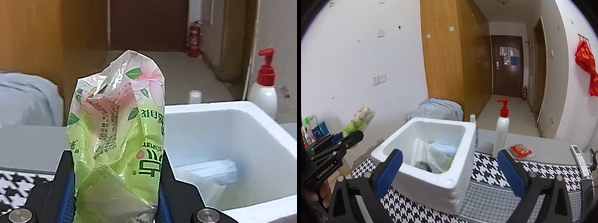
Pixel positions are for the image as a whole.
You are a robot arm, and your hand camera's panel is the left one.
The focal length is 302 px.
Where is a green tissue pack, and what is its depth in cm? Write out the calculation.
Location: (118, 160)
Endpoints: (72, 154), (162, 156)
Apparent size = sqrt((162 - 72)^2 + (156 - 154)^2) = 90 px
True size: about 3.3 cm
Depth = focal length * true size / apparent size = 302 * 3.3 / 90 = 11.1 cm
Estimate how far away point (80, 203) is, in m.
0.100
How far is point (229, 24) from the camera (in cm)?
272.1
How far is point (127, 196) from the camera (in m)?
0.092
